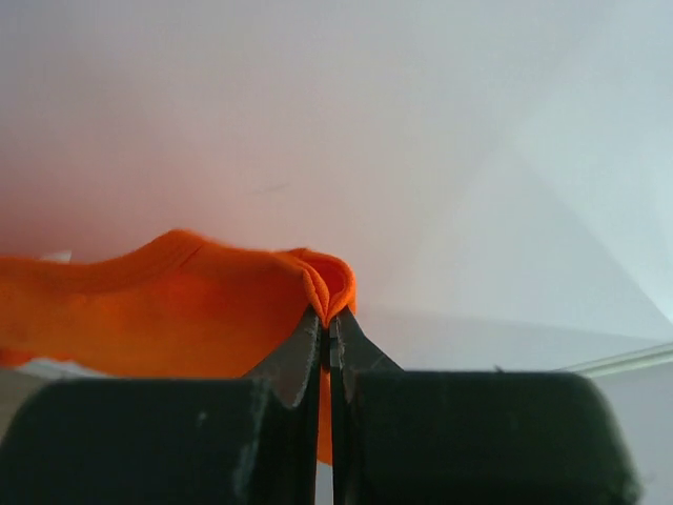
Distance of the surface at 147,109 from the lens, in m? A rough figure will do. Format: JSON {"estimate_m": 0.25}
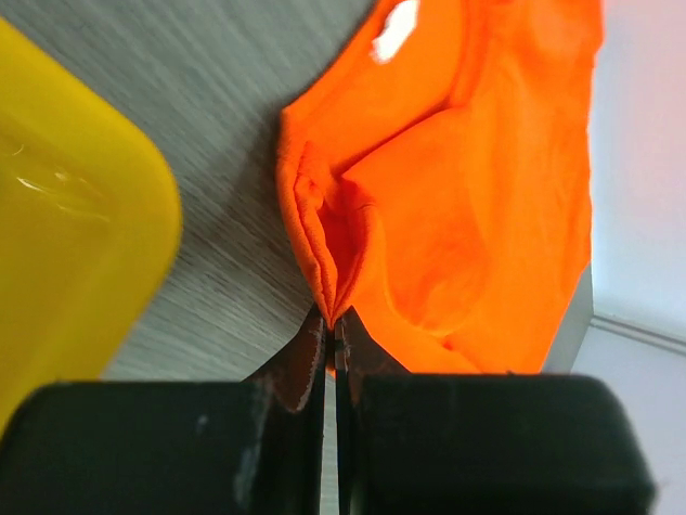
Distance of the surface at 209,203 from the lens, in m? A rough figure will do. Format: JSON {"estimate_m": 0.15}
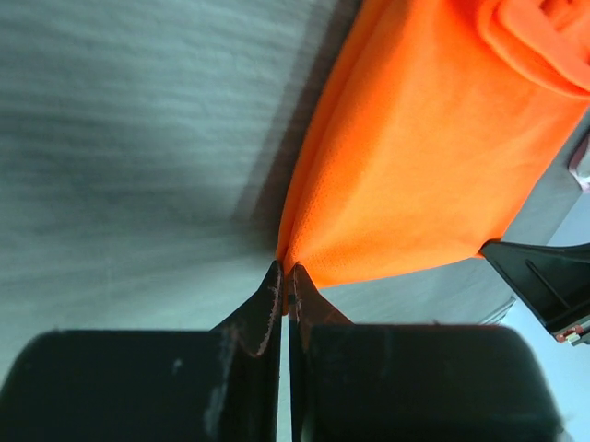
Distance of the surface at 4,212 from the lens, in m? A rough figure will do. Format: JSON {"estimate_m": 0.09}
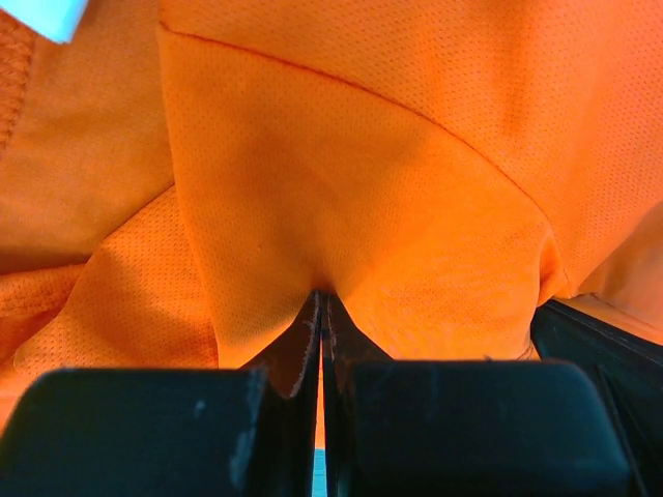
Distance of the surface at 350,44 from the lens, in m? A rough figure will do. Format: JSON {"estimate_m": 0.09}
